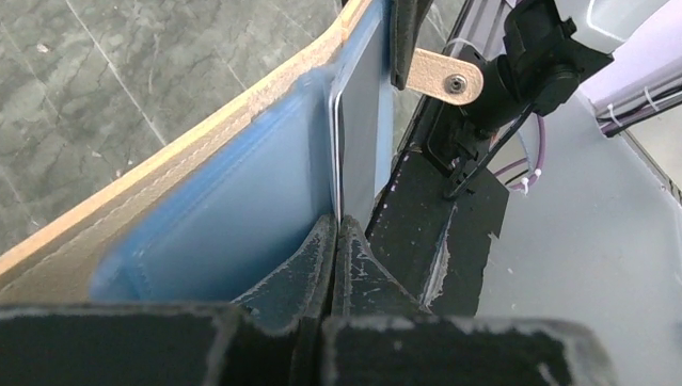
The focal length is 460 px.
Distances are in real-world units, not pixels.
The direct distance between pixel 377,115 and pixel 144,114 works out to 174 millimeters.
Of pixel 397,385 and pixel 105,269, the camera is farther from pixel 105,269.
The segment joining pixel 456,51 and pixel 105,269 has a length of 509 millimeters.
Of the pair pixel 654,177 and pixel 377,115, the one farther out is pixel 654,177.
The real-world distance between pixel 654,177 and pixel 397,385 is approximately 906 millimeters.
